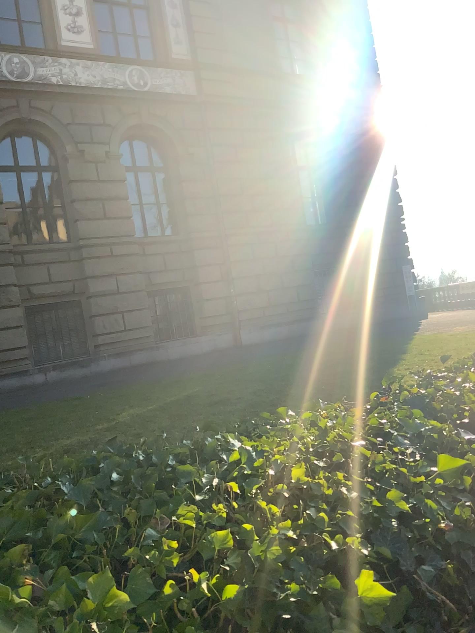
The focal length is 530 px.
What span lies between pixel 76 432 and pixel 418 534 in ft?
13.9

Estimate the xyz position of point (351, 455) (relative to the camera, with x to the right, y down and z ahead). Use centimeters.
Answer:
(25, 32, 117)

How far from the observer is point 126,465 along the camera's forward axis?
3.62 ft

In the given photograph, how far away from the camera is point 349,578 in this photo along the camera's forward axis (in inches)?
33.4

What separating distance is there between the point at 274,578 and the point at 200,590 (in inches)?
4.7

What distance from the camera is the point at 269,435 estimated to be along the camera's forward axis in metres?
1.28

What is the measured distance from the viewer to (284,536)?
2.84 feet

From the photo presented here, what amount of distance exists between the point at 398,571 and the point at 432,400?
0.80m

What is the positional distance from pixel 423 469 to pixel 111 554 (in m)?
0.65

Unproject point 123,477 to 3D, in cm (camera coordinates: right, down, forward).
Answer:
(-22, 33, 104)

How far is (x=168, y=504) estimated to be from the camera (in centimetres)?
95

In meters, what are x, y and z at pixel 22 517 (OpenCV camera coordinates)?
(-0.38, 0.37, 0.94)

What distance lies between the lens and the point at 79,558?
0.83 m

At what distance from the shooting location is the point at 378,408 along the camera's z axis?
60.8 inches

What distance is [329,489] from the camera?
1018mm

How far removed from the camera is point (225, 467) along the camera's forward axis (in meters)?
1.10
